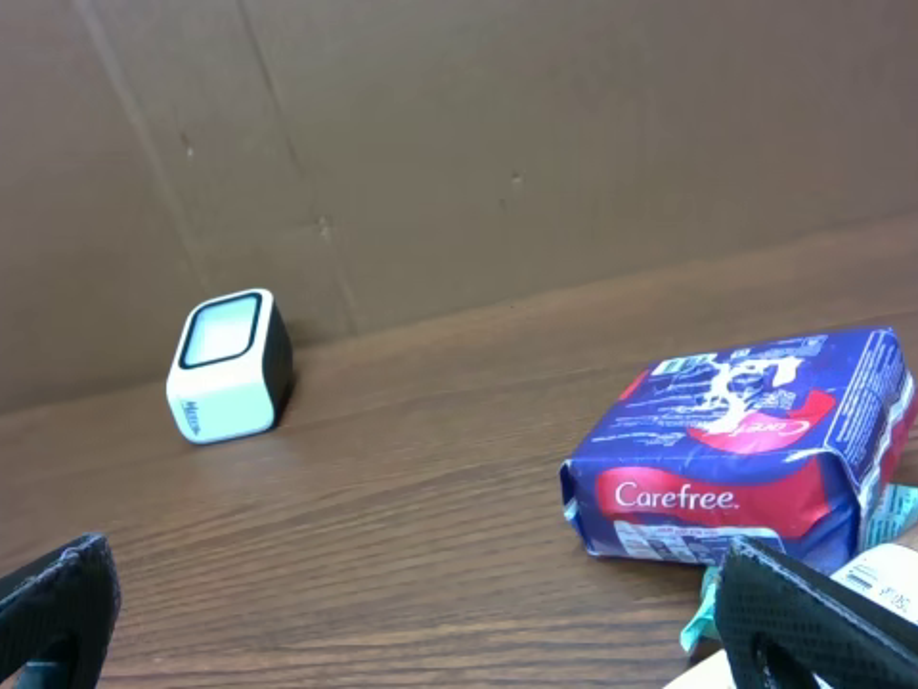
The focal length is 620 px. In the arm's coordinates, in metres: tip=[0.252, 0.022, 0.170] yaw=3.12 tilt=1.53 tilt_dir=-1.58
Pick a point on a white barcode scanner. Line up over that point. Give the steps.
White barcode scanner: pixel (230, 376)
Spot straight below the gripper: below the picture
Offset right in the picture ≈ -0.199 m
Offset up in the picture ≈ 0.379 m
Picture right, in the arm's axes = (cos(yaw), sin(yaw)) = (cos(3.12), sin(3.12)) = (-1.000, 0.022)
Picture up, in the arm's axes = (-sin(yaw), cos(yaw)) = (-0.022, -1.000)
Move = offset right · picture right + offset up · picture up = -0.199 · (-1.000, 0.022) + 0.379 · (-0.022, -1.000) = (0.191, -0.383) m
New position = tip + move = (0.252, 0.022) + (0.191, -0.383) = (0.443, -0.361) m
Length of the move = √(0.191² + (-0.383)²) = 0.428 m
Already lined up (within 0.02 m)? 0.428 ≥ 0.02, so no
